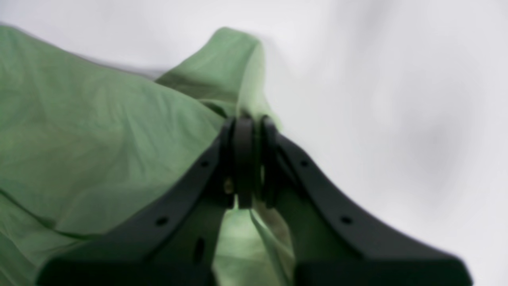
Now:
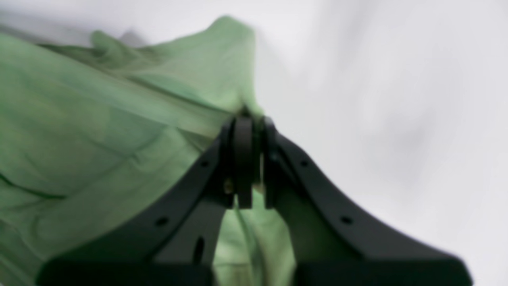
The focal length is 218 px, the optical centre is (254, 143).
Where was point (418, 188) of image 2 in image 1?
[441, 217]
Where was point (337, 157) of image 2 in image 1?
[349, 183]
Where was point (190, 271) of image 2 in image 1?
on the gripper
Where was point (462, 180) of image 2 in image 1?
[491, 209]
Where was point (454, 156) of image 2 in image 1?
[481, 181]
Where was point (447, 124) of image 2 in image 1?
[474, 147]
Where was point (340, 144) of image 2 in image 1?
[353, 169]
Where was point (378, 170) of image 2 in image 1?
[394, 197]
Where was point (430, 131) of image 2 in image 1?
[454, 154]
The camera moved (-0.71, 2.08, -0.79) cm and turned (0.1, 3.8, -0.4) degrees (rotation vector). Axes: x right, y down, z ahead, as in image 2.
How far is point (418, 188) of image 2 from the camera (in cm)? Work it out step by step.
Match in image 1: (441, 217)
Lens distortion: small
Corrected for the turn = (441, 217) rotated by (-0.1, -3.8, 0.4) degrees = (417, 215)
Shift in y = 215 - 188 = 27 px
Pixels from centre = 215 - 143 = 72 px
Depth = (focal length * move down - pixels from centre * move ahead) / shift = (218 * 2.08 - 72 * (-0.79)) / 27 = (453.44 - (-56.88)) / 27 = 510.32 / 27 = 18.9 cm
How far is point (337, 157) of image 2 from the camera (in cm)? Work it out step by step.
Match in image 1: (349, 183)
Lens distortion: small
Corrected for the turn = (349, 183) rotated by (-0.1, -3.8, 0.4) degrees = (332, 183)
Shift in y = 183 - 157 = 26 px
Pixels from centre = 183 - 143 = 40 px
Depth = (focal length * move down - pixels from centre * move ahead) / shift = (218 * 2.08 - 40 * (-0.79)) / 26 = (453.44 - (-31.6)) / 26 = 485.04 / 26 = 18.7 cm
